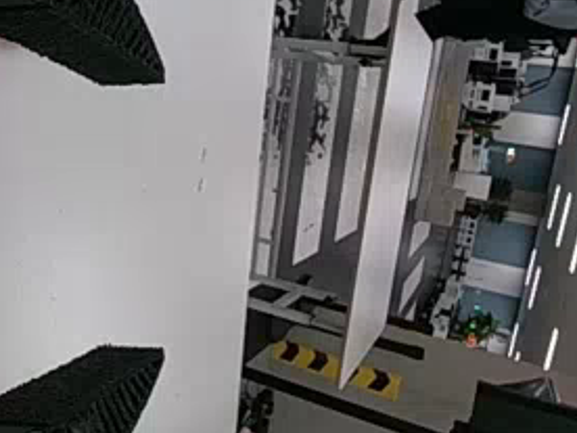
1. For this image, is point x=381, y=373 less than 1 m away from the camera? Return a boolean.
False
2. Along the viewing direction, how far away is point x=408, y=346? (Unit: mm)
2386 mm.
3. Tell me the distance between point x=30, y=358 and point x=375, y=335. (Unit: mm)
1525 mm.
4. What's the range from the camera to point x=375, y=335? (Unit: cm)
177.8 cm.
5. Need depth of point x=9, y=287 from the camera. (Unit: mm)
377 mm.
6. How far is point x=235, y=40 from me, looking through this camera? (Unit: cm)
57.1 cm.
